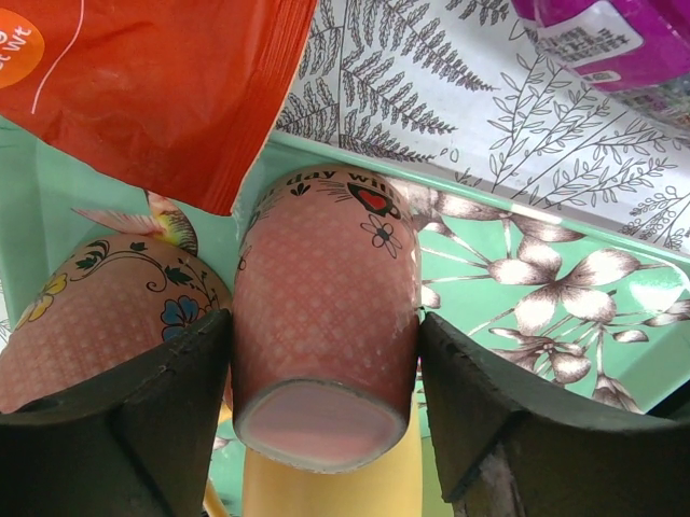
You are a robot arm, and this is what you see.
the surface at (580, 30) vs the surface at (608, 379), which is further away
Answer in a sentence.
The surface at (608, 379) is farther.

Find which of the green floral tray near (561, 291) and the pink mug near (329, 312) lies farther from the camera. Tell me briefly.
The green floral tray.

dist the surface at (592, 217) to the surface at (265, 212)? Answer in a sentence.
That's roughly 13.0 centimeters.

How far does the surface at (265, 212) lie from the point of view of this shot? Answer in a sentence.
I'd say 15.3 centimeters.

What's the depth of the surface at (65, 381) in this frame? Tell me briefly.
Looks like 14.1 centimeters.

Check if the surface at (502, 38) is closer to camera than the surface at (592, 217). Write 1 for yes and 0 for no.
1

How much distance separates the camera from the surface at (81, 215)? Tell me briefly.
Close to 18.8 centimeters.

